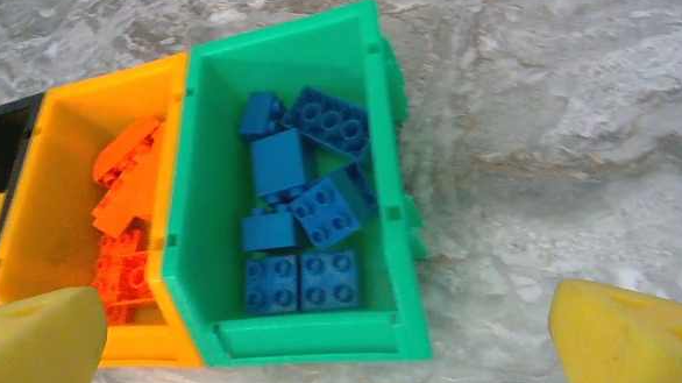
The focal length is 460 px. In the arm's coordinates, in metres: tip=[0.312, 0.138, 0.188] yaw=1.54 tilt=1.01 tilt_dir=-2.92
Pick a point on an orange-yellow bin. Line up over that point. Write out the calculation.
Orange-yellow bin: pixel (48, 245)
Where the gripper would land: (452, 354)
Gap right in the picture ~ -0.233 m
Gap up in the picture ~ 0.068 m
Picture right, in the arm's axes = (cos(yaw), sin(yaw)) = (cos(1.54), sin(1.54)) = (0.031, 1.000)
Picture up, in the arm's axes = (-sin(yaw), cos(yaw)) = (-1.000, 0.031)
Move = gap right * picture right + gap up * picture up = -0.233 * (0.031, 1.000) + 0.068 * (-1.000, 0.031) = (-0.075, -0.231) m
Goal = tip + move = (0.312, 0.138) + (-0.075, -0.231) = (0.237, -0.093) m
Length of the move = sqrt((-0.075)**2 + (-0.231)**2) = 0.243 m
Lined up before the move (within 0.02 m)? 0.243 >= 0.02, so no
